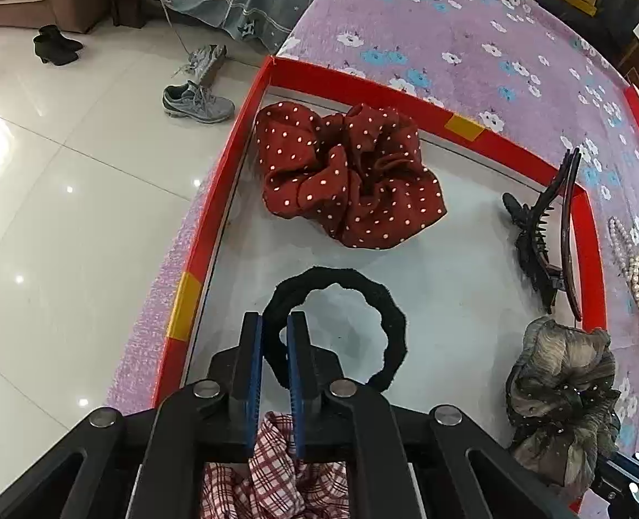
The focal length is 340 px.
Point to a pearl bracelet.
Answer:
(620, 242)

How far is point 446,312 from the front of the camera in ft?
0.548

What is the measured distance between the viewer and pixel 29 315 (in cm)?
73.5

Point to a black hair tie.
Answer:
(367, 308)

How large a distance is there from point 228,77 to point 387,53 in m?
1.093

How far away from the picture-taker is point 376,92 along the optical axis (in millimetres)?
174

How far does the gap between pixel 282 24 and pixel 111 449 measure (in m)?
1.230

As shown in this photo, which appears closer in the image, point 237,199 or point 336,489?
point 336,489

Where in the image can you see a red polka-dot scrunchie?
[350, 176]

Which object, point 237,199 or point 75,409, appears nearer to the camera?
point 237,199

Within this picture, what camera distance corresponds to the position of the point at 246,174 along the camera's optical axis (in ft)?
0.524

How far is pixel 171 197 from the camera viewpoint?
944 mm

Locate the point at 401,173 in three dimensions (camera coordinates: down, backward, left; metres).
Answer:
(-0.040, -0.152, -0.039)

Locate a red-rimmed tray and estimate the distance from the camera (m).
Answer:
[466, 126], 0.187 m

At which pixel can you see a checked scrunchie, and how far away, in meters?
[273,500], 0.096 meters

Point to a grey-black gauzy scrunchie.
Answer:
[565, 385]

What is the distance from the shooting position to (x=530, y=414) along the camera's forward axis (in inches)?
5.68

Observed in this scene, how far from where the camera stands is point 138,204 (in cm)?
91.5

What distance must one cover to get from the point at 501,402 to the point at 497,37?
39.2 centimetres

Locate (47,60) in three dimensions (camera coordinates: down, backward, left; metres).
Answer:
(-0.894, -0.951, 1.205)

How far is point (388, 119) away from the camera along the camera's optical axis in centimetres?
15.5

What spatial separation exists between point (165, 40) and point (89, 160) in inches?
26.17

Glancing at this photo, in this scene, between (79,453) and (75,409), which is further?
(75,409)
